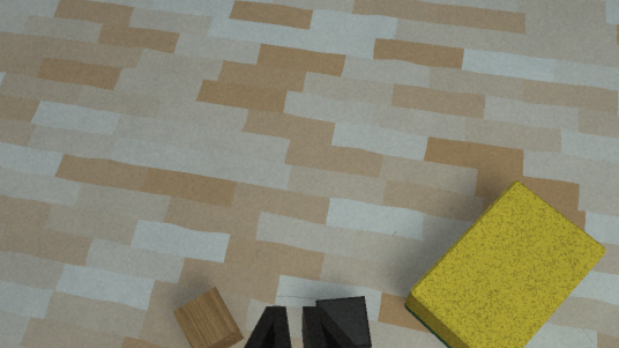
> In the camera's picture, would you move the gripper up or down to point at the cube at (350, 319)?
Down.
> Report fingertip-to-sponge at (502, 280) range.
Approx. 306 mm.
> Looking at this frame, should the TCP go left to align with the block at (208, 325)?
Yes.
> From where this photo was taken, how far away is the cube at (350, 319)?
Approx. 400 mm.
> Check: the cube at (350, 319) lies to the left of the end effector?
No.
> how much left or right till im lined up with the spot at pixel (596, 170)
Right by 225 mm.
